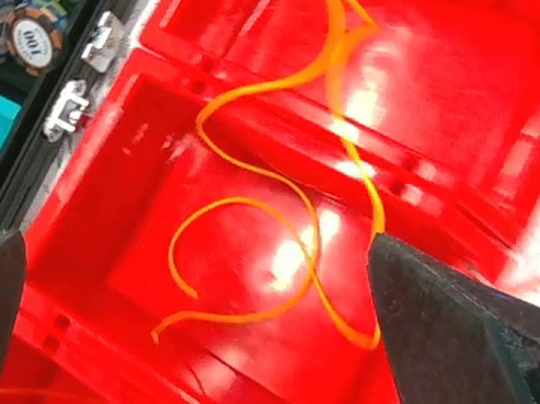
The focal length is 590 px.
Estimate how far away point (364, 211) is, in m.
0.278
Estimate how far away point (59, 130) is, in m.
0.308
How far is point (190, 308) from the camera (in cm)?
30.3
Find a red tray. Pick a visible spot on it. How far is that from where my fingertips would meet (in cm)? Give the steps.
Where the fingertips would meet: pixel (196, 249), depth ≈ 14.9 cm
Red tray: pixel (501, 2), depth ≈ 28.0 cm
Forward = object depth − fingertip depth = 28.0 − 14.9 = 13.1 cm
Right of the fingertips ≈ 14.4 cm
Down from the fingertips ≈ -10.2 cm
Total distance = √(forward² + right² + down²) = √(13.1² + 14.4² + (-10.2)²) = 22.0 cm
